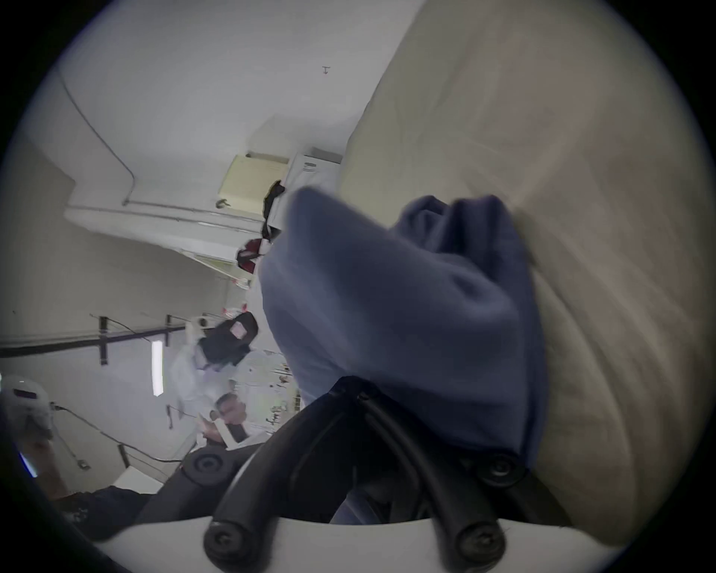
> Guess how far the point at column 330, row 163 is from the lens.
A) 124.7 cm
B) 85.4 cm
A) 124.7 cm
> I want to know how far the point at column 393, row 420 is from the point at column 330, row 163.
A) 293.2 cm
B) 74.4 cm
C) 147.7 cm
C) 147.7 cm
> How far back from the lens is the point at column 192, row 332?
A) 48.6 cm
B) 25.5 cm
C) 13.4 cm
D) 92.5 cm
B) 25.5 cm
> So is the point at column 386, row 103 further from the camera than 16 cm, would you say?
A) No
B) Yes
B) Yes
